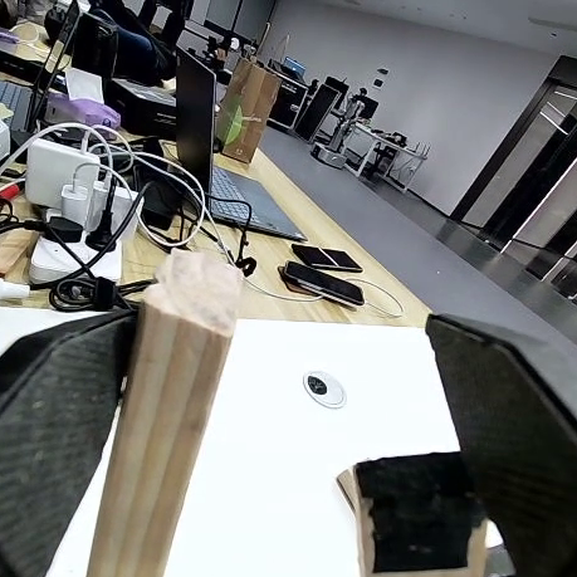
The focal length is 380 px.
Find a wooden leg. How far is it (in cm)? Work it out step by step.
Position in the image: (187, 321)
Edge pixels: (120, 423), (200, 440)
Size in pixels = √((200 − 120)² + (440 − 423)²) = 82 px
Physical size ≈ 1.9 cm
Distance from the camera = focal length × physical size / size in pixels = 380 × 1.9 / 82 = 8.8 cm
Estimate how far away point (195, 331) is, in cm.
8.1
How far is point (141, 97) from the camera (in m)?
0.949
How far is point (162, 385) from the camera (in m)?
0.084
